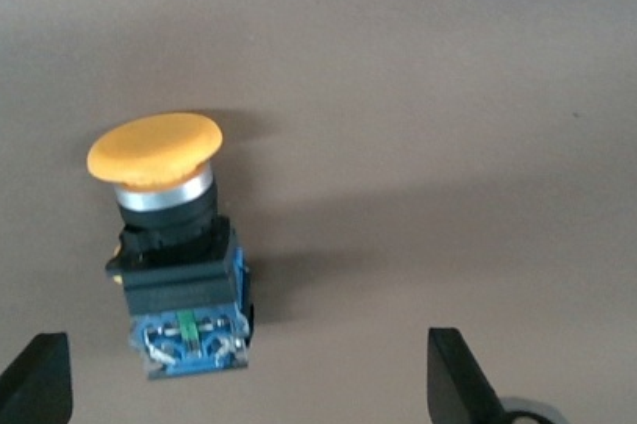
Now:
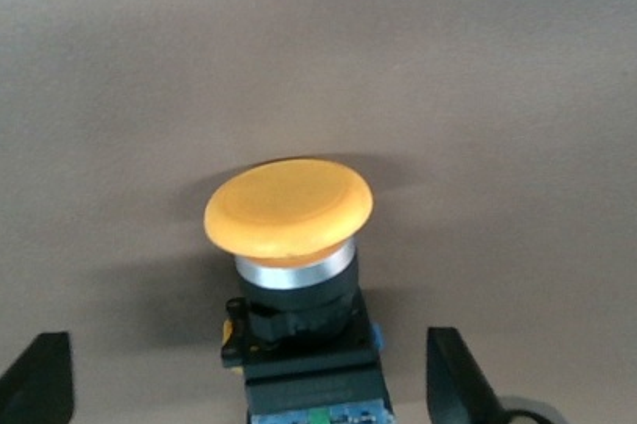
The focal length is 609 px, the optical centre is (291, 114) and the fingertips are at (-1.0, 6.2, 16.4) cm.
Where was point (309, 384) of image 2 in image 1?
[175, 290]
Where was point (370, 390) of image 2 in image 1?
[224, 295]
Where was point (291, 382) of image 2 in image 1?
[161, 289]
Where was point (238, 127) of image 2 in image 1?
[127, 91]
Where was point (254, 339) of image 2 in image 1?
[129, 255]
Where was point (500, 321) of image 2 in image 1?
[355, 251]
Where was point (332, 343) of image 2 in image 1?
[193, 257]
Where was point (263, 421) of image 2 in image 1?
[141, 322]
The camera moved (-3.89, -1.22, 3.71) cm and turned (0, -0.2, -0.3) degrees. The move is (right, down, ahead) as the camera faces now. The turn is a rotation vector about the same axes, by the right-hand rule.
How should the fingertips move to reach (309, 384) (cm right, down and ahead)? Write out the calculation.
Match in image 1: (175, 290)
Lens distortion: small
Without the rotation = (175, 290) rotated by (0, 0.2, 0.3) degrees = (176, 289)
Shift in x = 176 - 309 = -133 px
Pixels from centre = 176 - 291 = -115 px
Depth = (focal length * move right - pixels from centre * move ahead) / shift = (609 * (-3.89) - (-115) * 3.71) / (-133) = (-2369.01 - (-426.65)) / (-133) = -1942.36 / (-133) = 14.6 cm
Right of the camera = (x - centre x) * depth / focal length = (309 - 291) * 14.6 / 609 = 0.4 cm
Down from the camera = (y - centre y) * depth / focal length = (384 - 114) * 14.6 / 609 = 6.5 cm
Offset = (right, down, depth) - fingertips = (0.4, 6.5, 14.6) - (-1.0, 6.2, 16.4) = (1.4, 0.3, -1.8) cm
Is that point where the fingertips would close? yes
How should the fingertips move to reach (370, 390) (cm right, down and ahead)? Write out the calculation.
Match in image 1: (224, 295)
Lens distortion: small
Without the rotation = (224, 295) rotated by (0, 0.2, 0.3) degrees = (225, 295)
Shift in x = 225 - 370 = -145 px
Pixels from centre = 225 - 291 = -66 px
Depth = (focal length * move right - pixels from centre * move ahead) / shift = (609 * (-3.89) - (-66) * 3.71) / (-145) = (-2369.01 - (-244.86)) / (-145) = -2124.15 / (-145) = 14.6 cm
Right of the camera = (x - centre x) * depth / focal length = (370 - 291) * 14.6 / 609 = 1.9 cm
Down from the camera = (y - centre y) * depth / focal length = (390 - 114) * 14.6 / 609 = 6.6 cm
Offset = (right, down, depth) - fingertips = (1.9, 6.6, 14.6) - (-1.0, 6.2, 16.4) = (2.9, 0.4, -1.8) cm
Is that point where the fingertips would close? maybe
